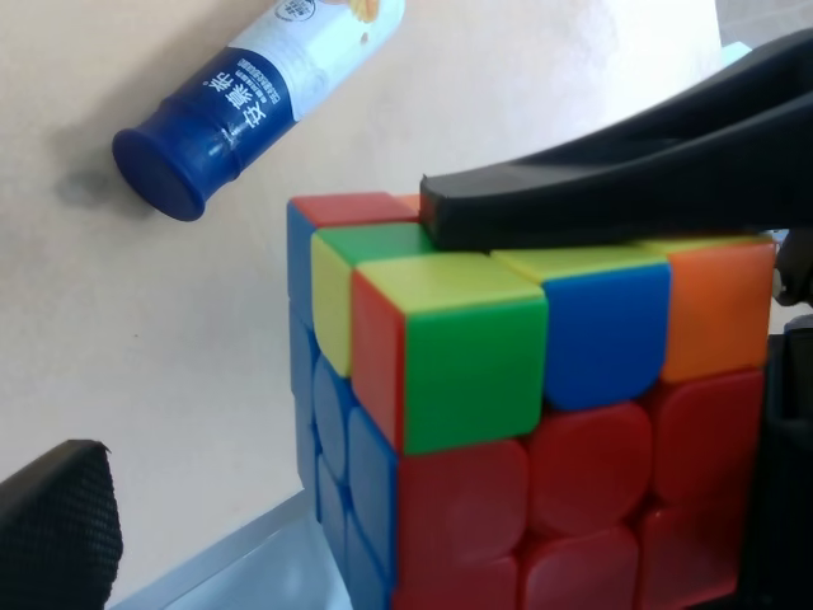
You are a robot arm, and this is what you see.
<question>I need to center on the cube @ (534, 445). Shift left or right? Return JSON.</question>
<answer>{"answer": "right"}</answer>
